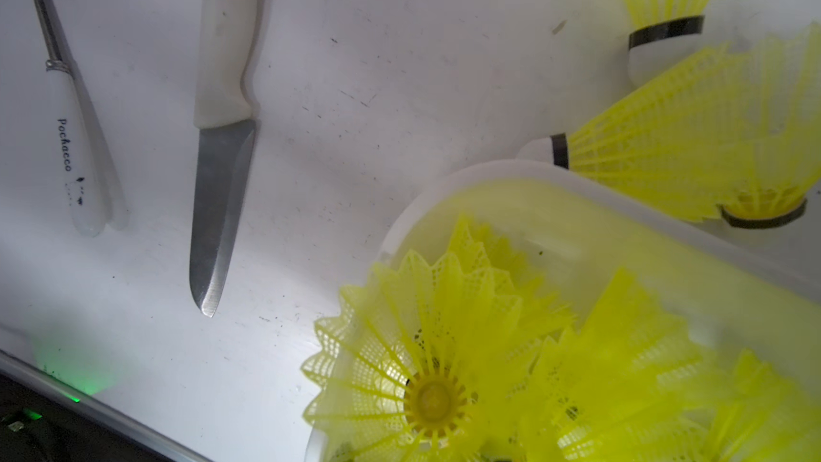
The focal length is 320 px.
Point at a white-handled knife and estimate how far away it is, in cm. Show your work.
Position in the image: (223, 113)
Edges: (198, 154), (251, 155)
Size in pixels = √((251 - 198)² + (155 - 154)²) = 53 px
Actual size ≈ 2.7 cm
Distance from the camera = focal length · actual size / size in pixels = 320 · 2.7 / 53 = 16.3 cm
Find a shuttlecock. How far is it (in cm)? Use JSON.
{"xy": [666, 15], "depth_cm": 13.8}
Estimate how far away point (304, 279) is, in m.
0.175
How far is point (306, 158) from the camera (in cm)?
16.6
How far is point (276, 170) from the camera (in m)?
0.168
